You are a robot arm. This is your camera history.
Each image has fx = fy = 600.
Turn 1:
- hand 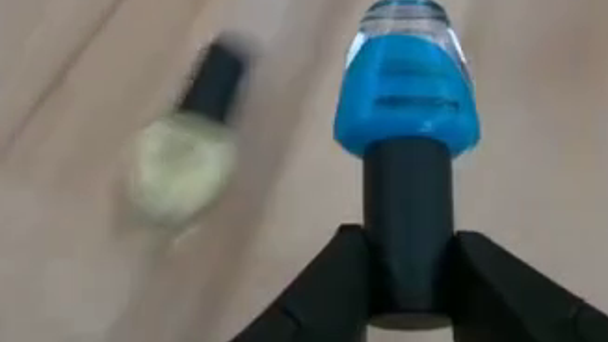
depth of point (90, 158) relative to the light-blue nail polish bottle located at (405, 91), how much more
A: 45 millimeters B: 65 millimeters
B: 65 millimeters
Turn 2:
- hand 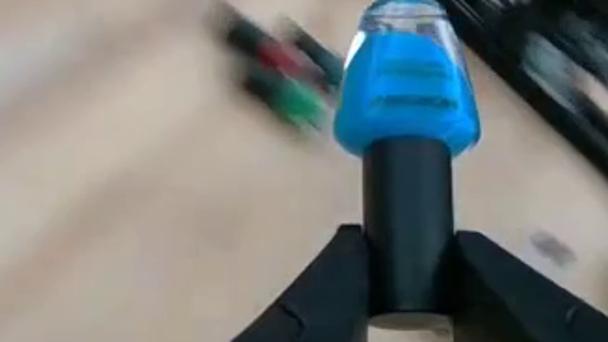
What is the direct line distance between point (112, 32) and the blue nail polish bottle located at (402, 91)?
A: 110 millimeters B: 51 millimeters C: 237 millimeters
C: 237 millimeters
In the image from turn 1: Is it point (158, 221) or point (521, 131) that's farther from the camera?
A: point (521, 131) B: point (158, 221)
A: point (521, 131)
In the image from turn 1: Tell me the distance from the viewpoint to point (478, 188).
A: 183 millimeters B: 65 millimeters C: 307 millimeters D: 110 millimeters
A: 183 millimeters
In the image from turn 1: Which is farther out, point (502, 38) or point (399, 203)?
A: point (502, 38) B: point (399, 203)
A: point (502, 38)
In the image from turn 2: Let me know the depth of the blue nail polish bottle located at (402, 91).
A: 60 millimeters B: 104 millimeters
B: 104 millimeters
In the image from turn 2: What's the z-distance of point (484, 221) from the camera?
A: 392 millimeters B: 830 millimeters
A: 392 millimeters
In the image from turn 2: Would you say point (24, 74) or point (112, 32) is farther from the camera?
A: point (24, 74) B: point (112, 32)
B: point (112, 32)
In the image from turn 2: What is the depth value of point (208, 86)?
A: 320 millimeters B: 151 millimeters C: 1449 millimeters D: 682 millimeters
A: 320 millimeters
